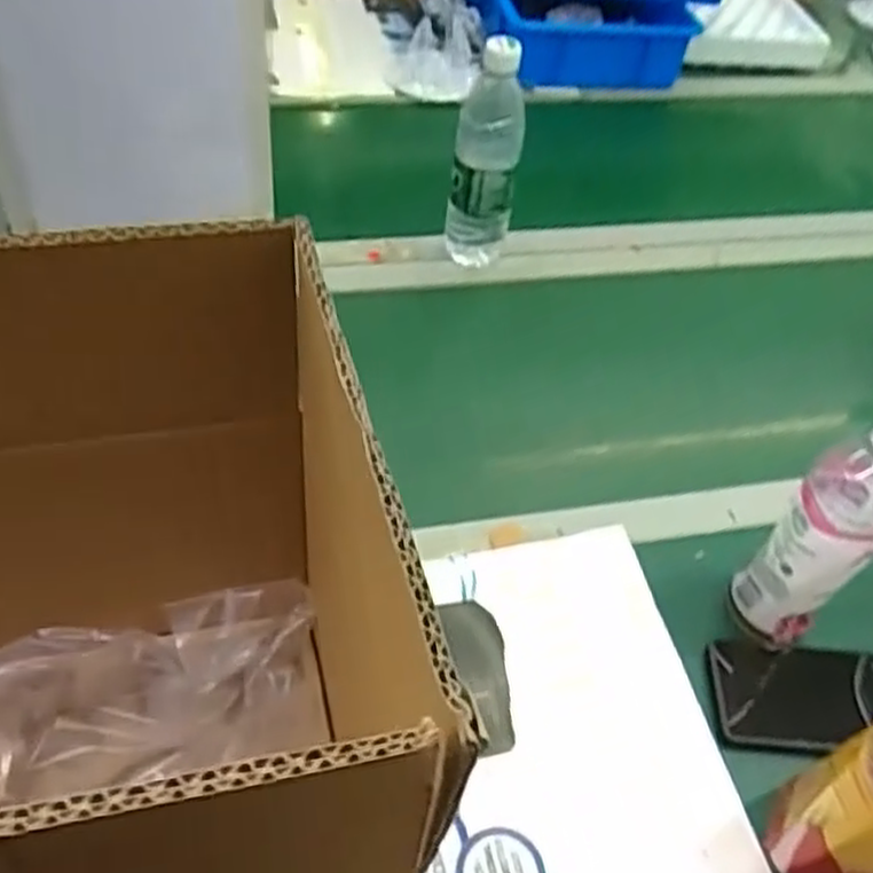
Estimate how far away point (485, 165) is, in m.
0.824
